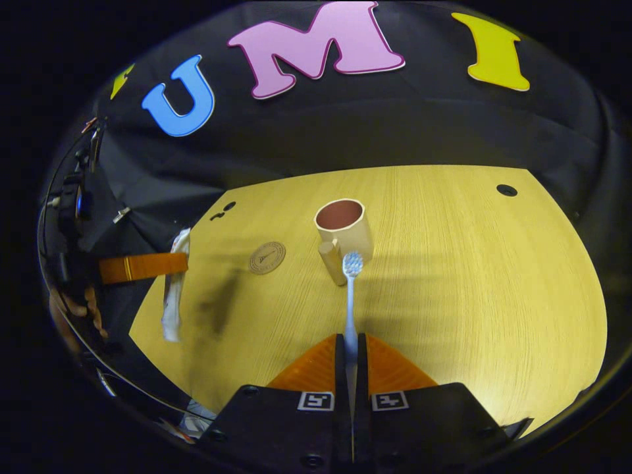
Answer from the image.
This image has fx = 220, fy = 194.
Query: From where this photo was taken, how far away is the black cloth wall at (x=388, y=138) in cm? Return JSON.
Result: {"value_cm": 47.5}
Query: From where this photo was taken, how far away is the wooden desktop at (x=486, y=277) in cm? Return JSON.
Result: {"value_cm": 23.4}
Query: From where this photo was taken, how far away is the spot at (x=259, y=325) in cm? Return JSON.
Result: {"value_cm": 32.0}
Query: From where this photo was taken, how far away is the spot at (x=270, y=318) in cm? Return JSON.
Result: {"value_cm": 32.3}
